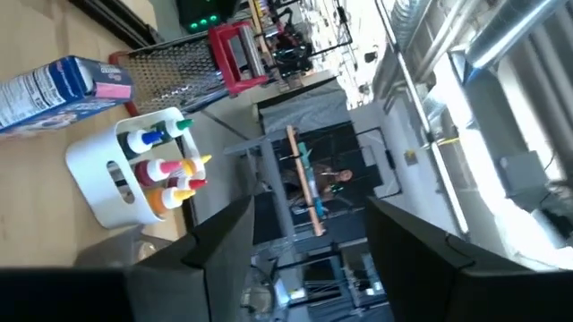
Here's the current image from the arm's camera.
Question: Gripper needs to go left or right to reach the small bottle near (136, 141)?
Answer: left

Question: What's the along-axis gap between the gripper tips and the small bottle near (136, 141)? (in inches)
Answer: 9.3

